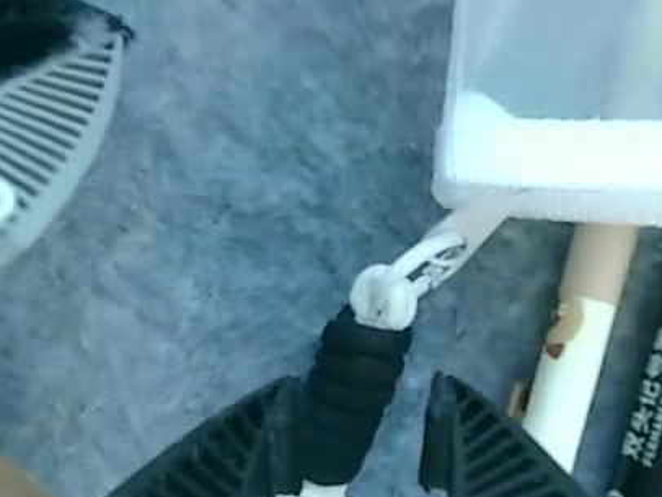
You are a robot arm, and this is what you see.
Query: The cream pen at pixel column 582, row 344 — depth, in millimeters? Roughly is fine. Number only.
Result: 131
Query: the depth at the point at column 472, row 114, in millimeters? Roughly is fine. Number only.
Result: 115
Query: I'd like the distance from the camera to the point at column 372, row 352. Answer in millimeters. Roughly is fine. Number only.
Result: 124
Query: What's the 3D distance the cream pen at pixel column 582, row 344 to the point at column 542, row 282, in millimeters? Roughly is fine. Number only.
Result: 16
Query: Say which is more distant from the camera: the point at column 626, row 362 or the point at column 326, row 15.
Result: point at column 326, row 15
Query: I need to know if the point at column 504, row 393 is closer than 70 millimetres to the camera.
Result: No.
